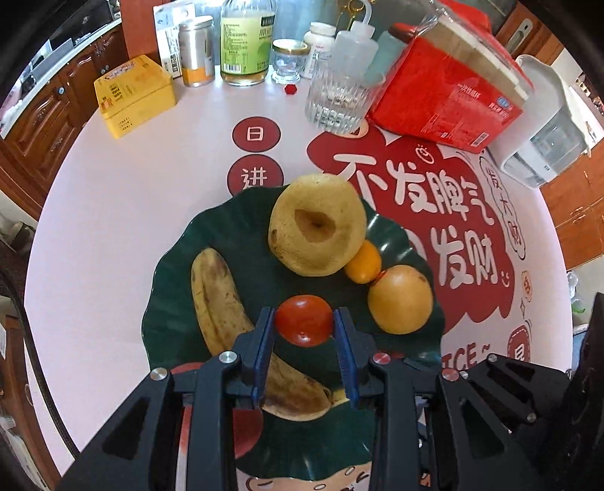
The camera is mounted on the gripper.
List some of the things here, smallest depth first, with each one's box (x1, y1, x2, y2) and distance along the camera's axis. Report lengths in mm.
1. brown spotted banana: [191, 248, 347, 421]; 127 mm
2. dark green plate: [142, 187, 445, 480]; 173 mm
3. small orange fruit: [344, 239, 382, 284]; 174 mm
4. clear ribbed glass: [305, 59, 384, 134]; 221 mm

